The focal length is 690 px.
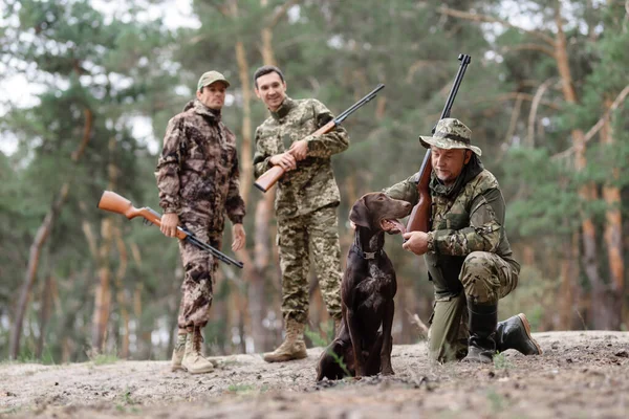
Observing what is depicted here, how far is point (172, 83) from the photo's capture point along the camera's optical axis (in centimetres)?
2194

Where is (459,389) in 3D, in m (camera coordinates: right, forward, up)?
(0.74, 3.53, -0.92)

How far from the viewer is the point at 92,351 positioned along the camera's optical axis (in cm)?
823

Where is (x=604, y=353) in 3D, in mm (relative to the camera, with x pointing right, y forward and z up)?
(2319, 5512, -1153)

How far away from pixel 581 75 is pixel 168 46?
40.0ft

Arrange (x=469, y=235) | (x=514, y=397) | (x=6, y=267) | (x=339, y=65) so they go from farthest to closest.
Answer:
(x=6, y=267), (x=339, y=65), (x=469, y=235), (x=514, y=397)

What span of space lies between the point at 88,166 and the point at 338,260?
608 inches

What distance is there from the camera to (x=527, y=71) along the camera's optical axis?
21.0 m

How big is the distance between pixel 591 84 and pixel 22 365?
14085mm

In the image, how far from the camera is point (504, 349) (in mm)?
5637

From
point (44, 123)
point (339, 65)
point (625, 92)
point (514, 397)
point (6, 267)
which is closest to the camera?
point (514, 397)

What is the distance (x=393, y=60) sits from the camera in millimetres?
20578

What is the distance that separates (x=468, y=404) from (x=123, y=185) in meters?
19.2

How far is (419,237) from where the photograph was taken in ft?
16.9

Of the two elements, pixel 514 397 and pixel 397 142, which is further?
pixel 397 142

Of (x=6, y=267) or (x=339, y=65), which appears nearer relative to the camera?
(x=339, y=65)

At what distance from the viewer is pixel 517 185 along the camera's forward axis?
22766mm

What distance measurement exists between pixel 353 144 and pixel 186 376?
47.0 feet

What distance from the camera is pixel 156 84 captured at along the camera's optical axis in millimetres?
21766

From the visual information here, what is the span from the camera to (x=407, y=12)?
19703 mm

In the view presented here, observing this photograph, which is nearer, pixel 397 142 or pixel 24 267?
pixel 397 142

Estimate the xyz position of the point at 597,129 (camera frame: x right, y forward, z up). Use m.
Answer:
(6.58, 16.03, 1.87)

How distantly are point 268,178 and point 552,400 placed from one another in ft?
12.4
